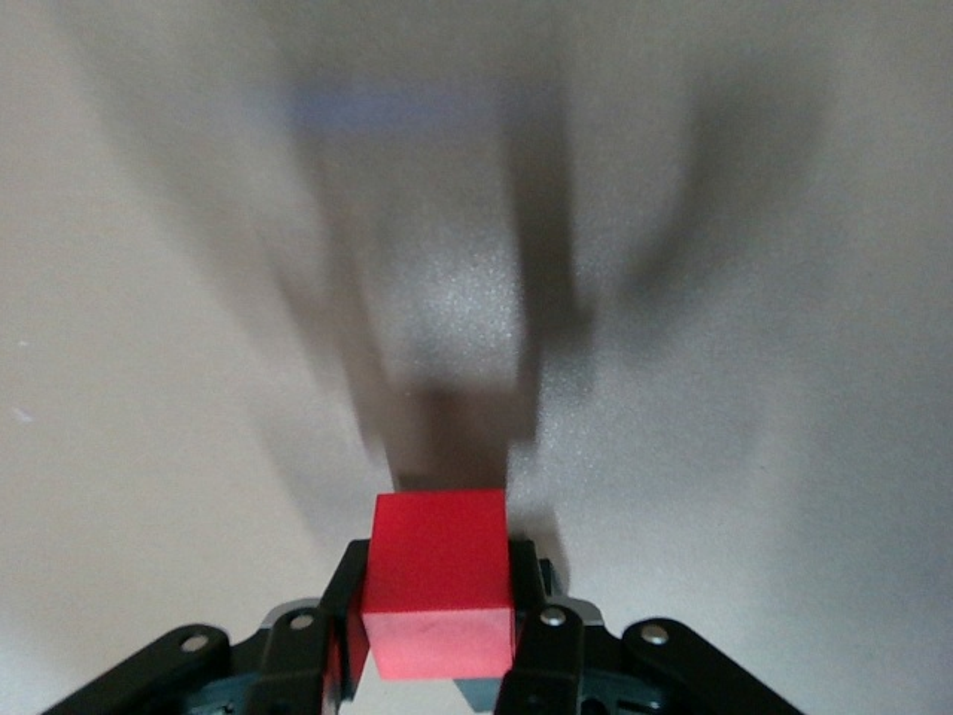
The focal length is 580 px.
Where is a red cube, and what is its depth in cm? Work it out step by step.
Position in the image: (440, 583)
Opposite edges: (434, 492), (439, 678)
Apparent size = √((439 − 434)² + (678 − 492)²) = 186 px
Real size ≈ 4.6 cm
Depth = focal length × real size ÷ apparent size = 580 × 4.6 ÷ 186 = 14.3 cm
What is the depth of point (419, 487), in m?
0.18
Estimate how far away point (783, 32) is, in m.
0.10
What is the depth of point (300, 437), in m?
0.17
